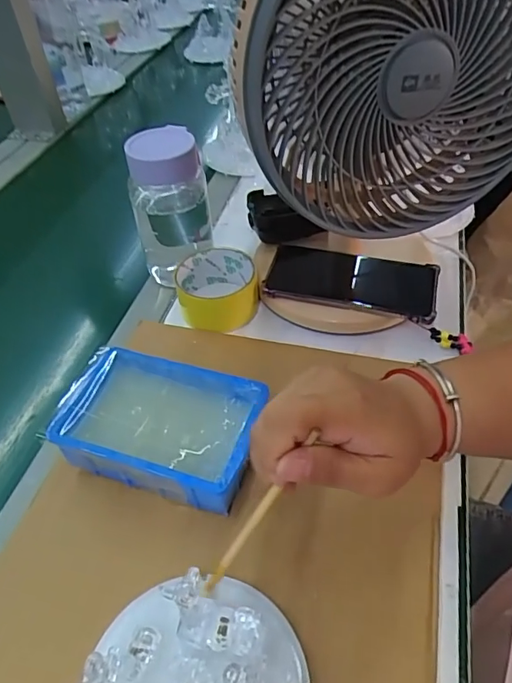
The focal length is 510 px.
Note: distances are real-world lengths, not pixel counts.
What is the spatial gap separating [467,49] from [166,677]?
42.6 centimetres

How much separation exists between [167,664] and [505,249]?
83.7cm

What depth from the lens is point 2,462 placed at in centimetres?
41.9

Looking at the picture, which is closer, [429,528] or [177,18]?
[429,528]

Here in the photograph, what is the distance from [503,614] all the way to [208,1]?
1.245 m

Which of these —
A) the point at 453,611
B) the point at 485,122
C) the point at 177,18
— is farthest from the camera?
the point at 177,18

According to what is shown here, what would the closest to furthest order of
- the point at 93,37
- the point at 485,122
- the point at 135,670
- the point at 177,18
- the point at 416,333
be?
the point at 135,670
the point at 485,122
the point at 416,333
the point at 93,37
the point at 177,18

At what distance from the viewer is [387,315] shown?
48.6cm

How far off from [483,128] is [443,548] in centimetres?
29.8

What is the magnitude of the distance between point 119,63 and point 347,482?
1.078m

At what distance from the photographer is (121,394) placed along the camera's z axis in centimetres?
40.5

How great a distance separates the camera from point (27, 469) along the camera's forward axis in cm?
40.6

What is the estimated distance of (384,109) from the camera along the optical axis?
339 mm

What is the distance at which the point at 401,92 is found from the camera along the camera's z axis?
1.087 ft

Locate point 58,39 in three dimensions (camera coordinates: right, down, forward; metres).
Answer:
(-0.385, -0.590, 0.998)

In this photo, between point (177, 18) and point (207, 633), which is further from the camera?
point (177, 18)

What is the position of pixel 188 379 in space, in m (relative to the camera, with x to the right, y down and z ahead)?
(-0.055, 0.031, 0.415)

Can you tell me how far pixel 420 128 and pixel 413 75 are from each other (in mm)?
39

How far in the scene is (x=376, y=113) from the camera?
34.2 cm

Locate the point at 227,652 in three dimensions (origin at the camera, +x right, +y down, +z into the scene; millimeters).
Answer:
(-16, 182, 299)

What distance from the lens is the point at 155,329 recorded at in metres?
0.521

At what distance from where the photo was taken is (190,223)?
537 mm
